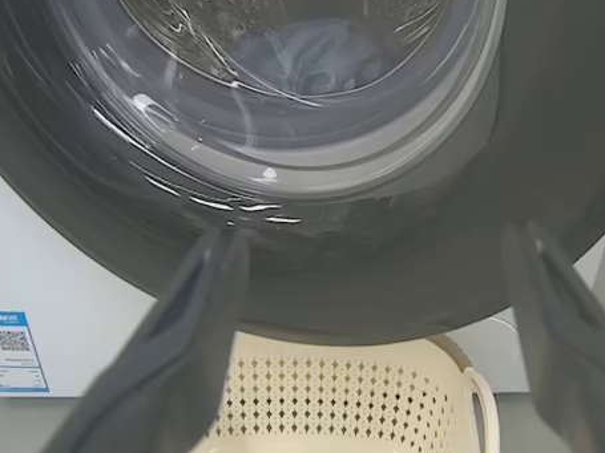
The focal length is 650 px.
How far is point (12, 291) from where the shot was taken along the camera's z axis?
1.881 ft

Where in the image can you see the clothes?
[322, 53]

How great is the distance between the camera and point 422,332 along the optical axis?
1.292ft

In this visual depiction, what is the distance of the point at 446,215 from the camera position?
372 mm

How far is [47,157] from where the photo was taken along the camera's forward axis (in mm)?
458

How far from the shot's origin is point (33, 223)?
1.740 feet

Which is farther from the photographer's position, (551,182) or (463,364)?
(463,364)

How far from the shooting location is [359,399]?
607mm

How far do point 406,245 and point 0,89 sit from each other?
280mm

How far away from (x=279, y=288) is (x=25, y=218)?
223mm

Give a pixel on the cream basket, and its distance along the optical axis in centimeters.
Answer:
(341, 409), 61.5 centimeters

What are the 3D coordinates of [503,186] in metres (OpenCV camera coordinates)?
(0.110, -0.020, 0.347)

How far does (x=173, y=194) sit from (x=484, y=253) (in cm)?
22.1

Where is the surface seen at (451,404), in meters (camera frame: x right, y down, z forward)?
(0.124, 0.147, 0.549)

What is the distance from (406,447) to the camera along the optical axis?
24.06 inches

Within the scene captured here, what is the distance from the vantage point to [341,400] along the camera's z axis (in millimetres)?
611

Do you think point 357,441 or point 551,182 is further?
point 357,441

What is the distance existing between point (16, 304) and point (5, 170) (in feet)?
0.534
